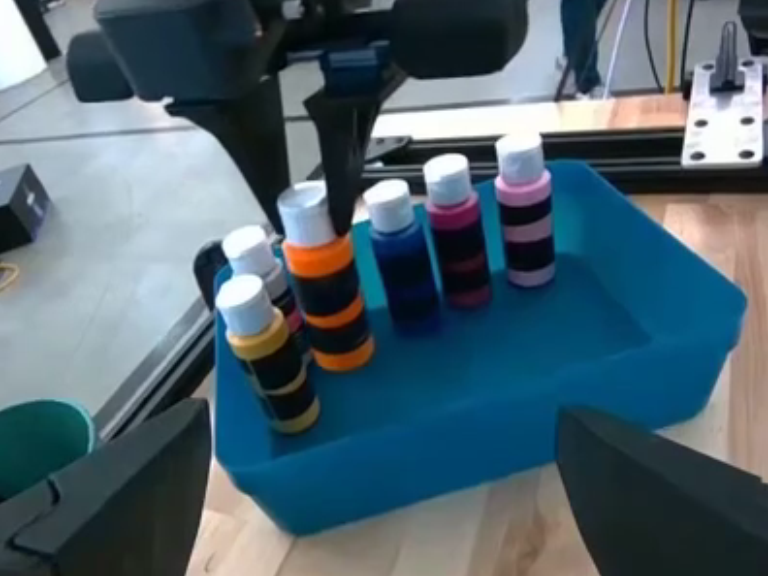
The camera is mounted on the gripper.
Would the orange paint bottle at x=326, y=303 turn out too wide for fingers spreading to 1cm? Reply YES or NO. -> YES.
To be centred horizontally in the shot, must the yellow bottle at x=268, y=363 move to the right or to the left? -> right
